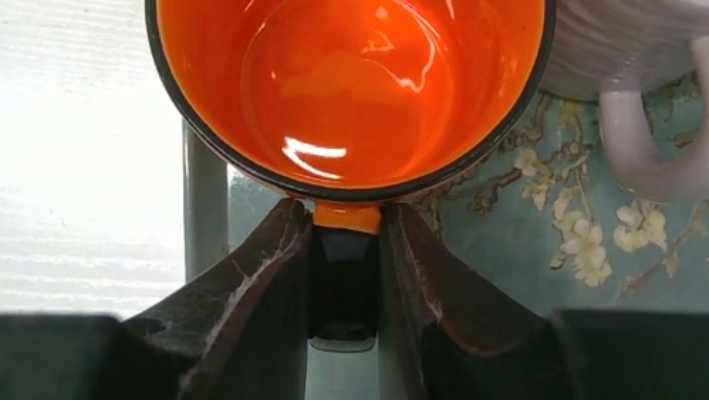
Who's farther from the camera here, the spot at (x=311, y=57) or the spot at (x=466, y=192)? the spot at (x=466, y=192)
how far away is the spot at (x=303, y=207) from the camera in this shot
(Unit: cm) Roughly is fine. roughly 14 centimeters
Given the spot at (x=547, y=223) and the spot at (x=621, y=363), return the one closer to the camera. the spot at (x=621, y=363)
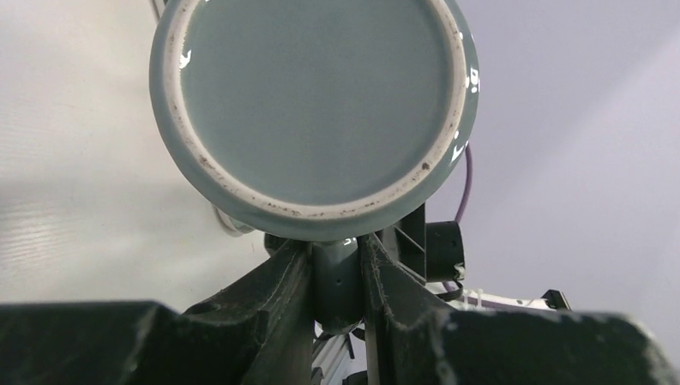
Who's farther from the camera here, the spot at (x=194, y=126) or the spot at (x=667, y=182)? the spot at (x=667, y=182)
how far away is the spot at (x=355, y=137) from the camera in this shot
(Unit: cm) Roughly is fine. roughly 11 centimeters
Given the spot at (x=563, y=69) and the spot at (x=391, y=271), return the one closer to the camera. the spot at (x=391, y=271)
